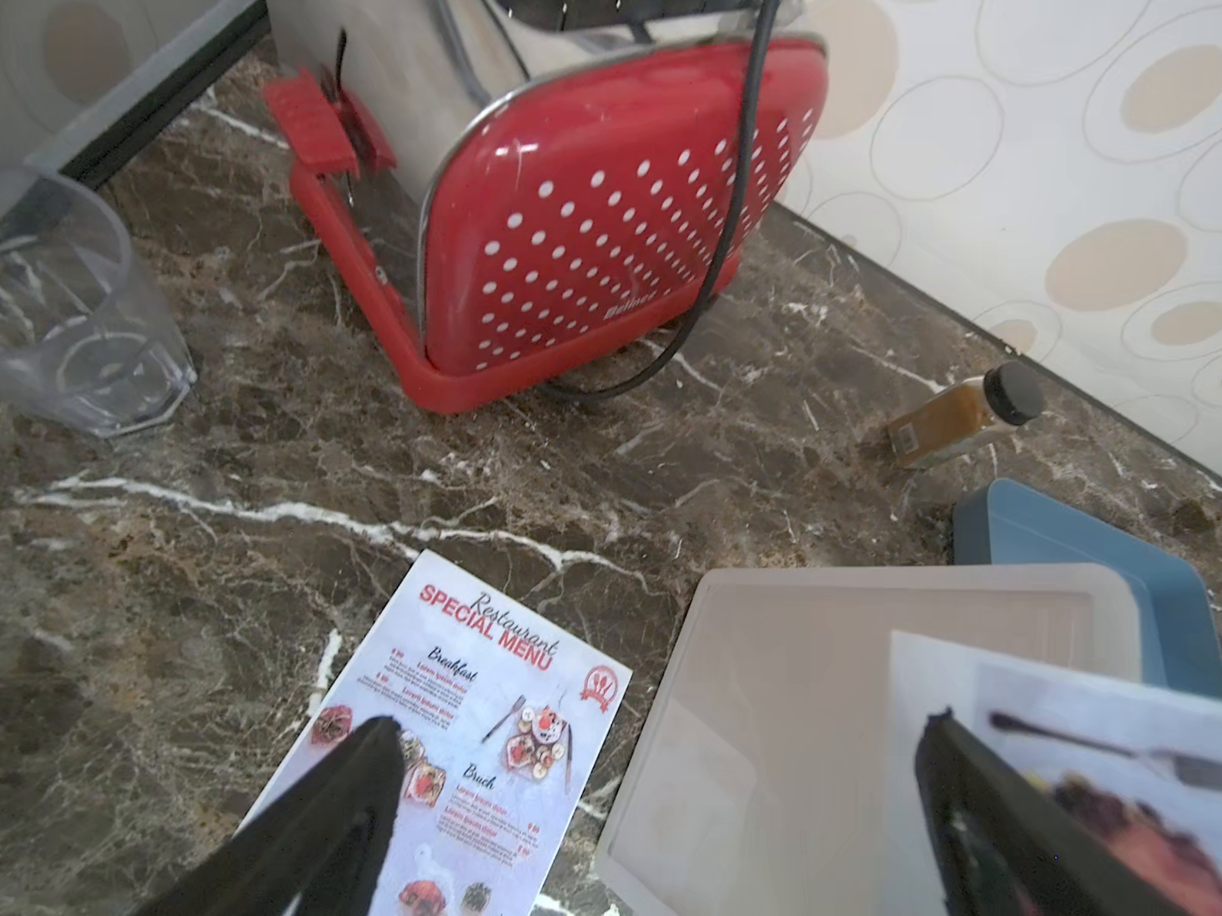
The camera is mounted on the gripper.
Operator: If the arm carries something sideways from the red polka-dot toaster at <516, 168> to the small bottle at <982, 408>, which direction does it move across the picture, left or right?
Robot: right
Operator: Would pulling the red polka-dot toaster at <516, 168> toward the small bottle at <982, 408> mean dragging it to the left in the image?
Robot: no
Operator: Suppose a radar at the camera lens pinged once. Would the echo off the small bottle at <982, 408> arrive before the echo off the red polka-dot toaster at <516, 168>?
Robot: no
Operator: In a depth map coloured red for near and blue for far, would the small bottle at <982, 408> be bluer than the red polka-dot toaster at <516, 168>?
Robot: yes
